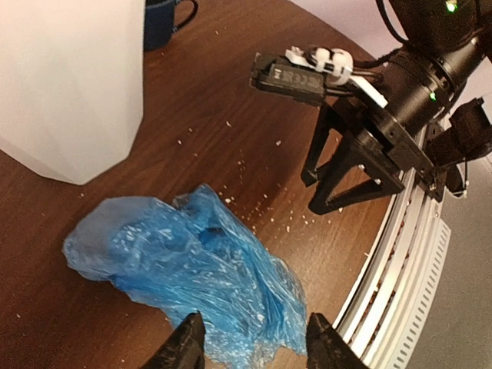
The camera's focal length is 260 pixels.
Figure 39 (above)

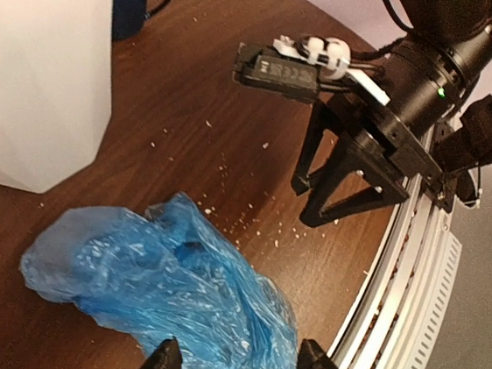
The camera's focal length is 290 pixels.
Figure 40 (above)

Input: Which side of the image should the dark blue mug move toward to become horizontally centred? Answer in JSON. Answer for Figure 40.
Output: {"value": "right"}
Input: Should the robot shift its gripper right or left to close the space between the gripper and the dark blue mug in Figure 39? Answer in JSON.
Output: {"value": "left"}
